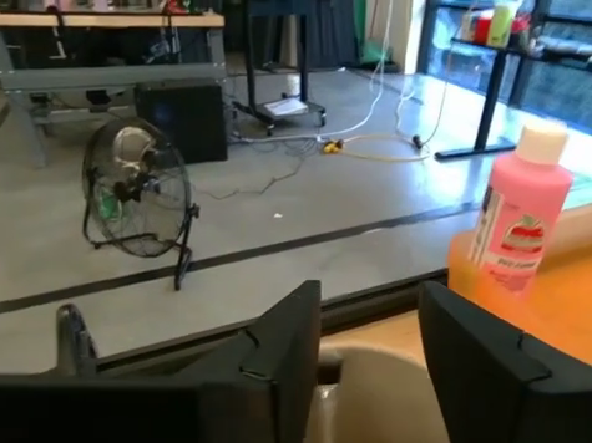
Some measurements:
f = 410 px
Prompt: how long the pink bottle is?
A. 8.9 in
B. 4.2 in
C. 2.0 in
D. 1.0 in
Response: B. 4.2 in

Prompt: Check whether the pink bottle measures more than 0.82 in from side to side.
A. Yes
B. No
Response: A. Yes

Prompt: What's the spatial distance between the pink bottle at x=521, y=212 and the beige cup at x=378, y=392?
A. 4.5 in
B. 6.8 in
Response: B. 6.8 in

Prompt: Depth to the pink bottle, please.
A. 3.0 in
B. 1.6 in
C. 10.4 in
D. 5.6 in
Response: C. 10.4 in

